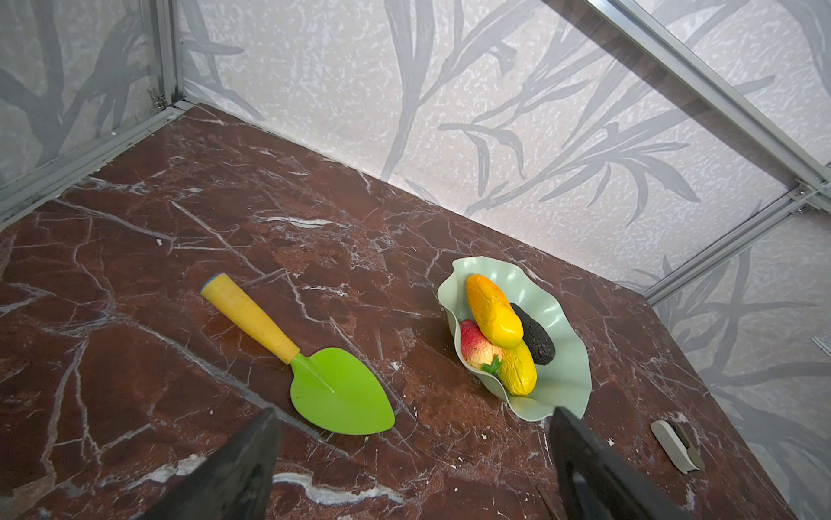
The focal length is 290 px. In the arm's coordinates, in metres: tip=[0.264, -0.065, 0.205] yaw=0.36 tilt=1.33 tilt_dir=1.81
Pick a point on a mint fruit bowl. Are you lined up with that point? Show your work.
Mint fruit bowl: pixel (564, 378)
Going straight down, the gripper lands: below the picture
Gap right in the picture ≈ 0.304 m
Gap up in the picture ≈ 0.151 m
Picture right, in the arm's axes = (cos(yaw), sin(yaw)) = (cos(0.36), sin(0.36)) = (0.936, 0.352)
Picture up, in the arm's axes = (-sin(yaw), cos(yaw)) = (-0.352, 0.936)
Move = gap right × picture right + gap up × picture up = 0.304 × (0.936, 0.352) + 0.151 × (-0.352, 0.936) = (0.231, 0.248) m
Target = tip + move = (0.264, -0.065) + (0.231, 0.248) = (0.495, 0.183) m
Distance to move = √(0.231² + 0.248²) = 0.339 m
Lined up (within 0.02 m)? 0.339 ≥ 0.02, so no
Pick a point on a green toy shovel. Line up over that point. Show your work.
Green toy shovel: pixel (339, 396)
Going straight down, the gripper lands: below the picture
Gap right in the picture ≈ 0.017 m
Gap up in the picture ≈ 0.092 m
Picture right, in the arm's axes = (cos(yaw), sin(yaw)) = (cos(0.36), sin(0.36)) = (0.936, 0.352)
Picture up, in the arm's axes = (-sin(yaw), cos(yaw)) = (-0.352, 0.936)
Move = gap right × picture right + gap up × picture up = 0.017 × (0.936, 0.352) + 0.092 × (-0.352, 0.936) = (-0.016, 0.092) m
Target = tip + move = (0.264, -0.065) + (-0.016, 0.092) = (0.248, 0.027) m
Distance to move = √((-0.016)² + 0.092²) = 0.093 m
Lined up before the move (within 0.02 m)? 0.093 ≥ 0.02, so no
